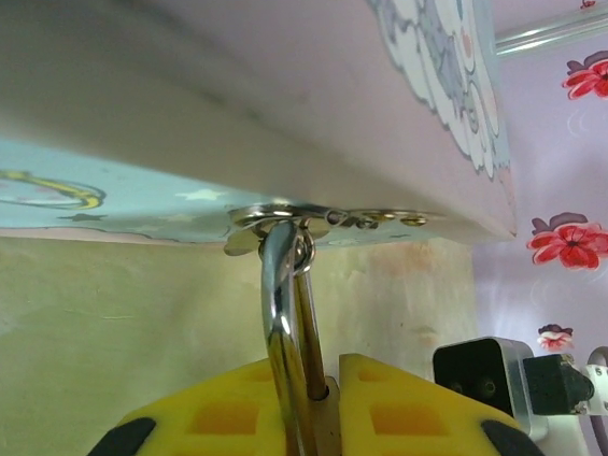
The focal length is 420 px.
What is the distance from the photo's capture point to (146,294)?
10.5cm

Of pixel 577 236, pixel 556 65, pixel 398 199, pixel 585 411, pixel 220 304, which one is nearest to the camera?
pixel 398 199

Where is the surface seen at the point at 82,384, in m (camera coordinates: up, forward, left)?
(-0.032, 0.089, 0.046)

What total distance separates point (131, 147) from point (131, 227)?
0.04 meters

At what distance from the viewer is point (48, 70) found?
0.03m

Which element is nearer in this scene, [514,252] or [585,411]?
[585,411]

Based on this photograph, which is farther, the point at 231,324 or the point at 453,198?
the point at 231,324

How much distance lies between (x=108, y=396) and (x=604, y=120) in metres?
0.77

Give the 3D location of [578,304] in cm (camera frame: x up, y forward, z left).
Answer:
(-10.8, 58.5, -38.6)

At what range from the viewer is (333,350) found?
0.19 metres

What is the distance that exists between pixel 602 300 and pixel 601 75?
0.36 m

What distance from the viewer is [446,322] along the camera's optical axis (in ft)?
1.34

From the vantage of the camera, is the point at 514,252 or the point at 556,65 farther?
the point at 556,65

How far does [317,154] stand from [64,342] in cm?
7.1

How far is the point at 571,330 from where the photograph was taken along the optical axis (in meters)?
0.58

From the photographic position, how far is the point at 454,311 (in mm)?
452

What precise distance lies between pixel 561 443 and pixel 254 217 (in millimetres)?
173

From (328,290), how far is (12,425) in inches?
5.20

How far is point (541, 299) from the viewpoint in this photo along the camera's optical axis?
60.9cm

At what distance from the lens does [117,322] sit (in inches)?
3.83

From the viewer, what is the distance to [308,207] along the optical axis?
0.218ft

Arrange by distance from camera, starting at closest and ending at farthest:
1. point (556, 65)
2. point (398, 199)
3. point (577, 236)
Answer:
point (398, 199)
point (577, 236)
point (556, 65)

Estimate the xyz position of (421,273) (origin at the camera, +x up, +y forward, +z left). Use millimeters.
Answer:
(-37, 343, -95)
